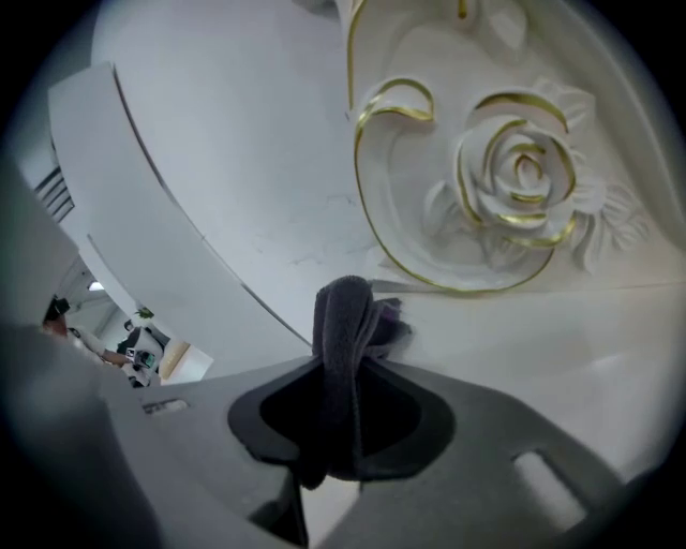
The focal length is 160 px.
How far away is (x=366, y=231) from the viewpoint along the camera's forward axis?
0.159 metres

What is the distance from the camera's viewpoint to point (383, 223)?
0.100 m

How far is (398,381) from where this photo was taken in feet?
0.226

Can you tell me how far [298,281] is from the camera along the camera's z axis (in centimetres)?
30.3

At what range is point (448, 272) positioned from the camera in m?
0.104

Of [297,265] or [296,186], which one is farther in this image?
[297,265]

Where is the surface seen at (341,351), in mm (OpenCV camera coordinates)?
(-2, 48, 96)

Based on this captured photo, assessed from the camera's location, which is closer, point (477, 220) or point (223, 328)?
point (477, 220)

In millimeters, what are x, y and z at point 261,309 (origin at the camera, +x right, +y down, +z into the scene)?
(-300, 125, 542)

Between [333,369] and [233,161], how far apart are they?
0.250 m

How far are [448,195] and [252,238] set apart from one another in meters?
0.295

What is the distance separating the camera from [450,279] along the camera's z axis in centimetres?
10.7

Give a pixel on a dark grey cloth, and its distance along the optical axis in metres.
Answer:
[341,332], 0.101 metres

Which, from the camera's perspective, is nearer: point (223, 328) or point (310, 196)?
point (310, 196)

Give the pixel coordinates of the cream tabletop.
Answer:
(536, 344)

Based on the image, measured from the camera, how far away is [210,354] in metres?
0.386

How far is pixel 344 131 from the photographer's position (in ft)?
0.325

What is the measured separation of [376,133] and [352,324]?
112 mm

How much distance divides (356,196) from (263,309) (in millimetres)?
550
